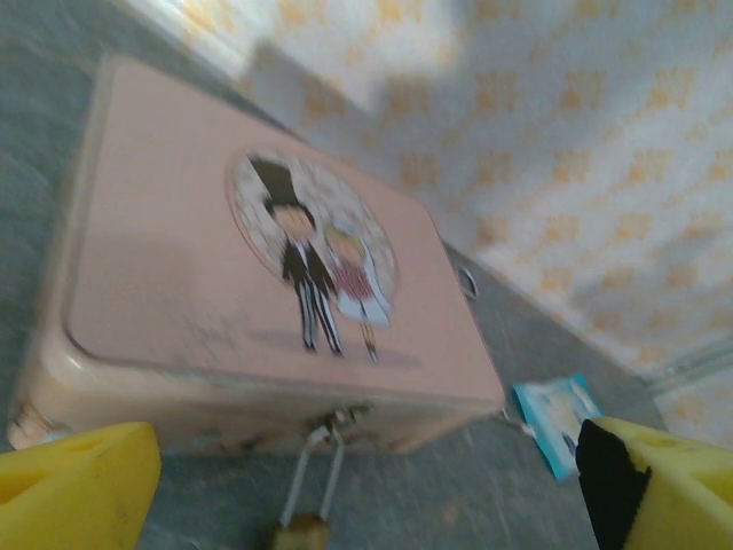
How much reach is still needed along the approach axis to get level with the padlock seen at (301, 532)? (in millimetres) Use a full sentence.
In the gripper's forward direction, the gap from the tips to the padlock seen at (301, 532) measures 67 mm.
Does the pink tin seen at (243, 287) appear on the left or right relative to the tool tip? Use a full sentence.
To grasp the pink tin seen at (243, 287), the jaws have to slide left.
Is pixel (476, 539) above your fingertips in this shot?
No.
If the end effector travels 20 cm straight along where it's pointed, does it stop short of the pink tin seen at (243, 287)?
no
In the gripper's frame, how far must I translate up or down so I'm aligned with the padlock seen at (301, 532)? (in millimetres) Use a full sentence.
In the end effector's frame, the vertical correction needed to align with the padlock seen at (301, 532) is 128 mm down.
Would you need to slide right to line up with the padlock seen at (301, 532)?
no
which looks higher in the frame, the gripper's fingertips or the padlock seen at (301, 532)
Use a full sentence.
The gripper's fingertips are higher in the frame.
